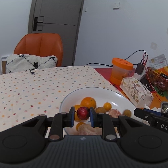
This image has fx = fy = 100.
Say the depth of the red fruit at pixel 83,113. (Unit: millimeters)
137 millimeters

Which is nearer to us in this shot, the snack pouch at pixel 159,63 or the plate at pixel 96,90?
The plate

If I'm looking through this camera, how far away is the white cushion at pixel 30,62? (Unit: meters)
0.666 meters

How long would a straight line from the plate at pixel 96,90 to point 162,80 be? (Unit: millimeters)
493 millimeters

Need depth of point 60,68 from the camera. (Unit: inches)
18.5 inches

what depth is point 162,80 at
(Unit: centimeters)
45.8 centimeters

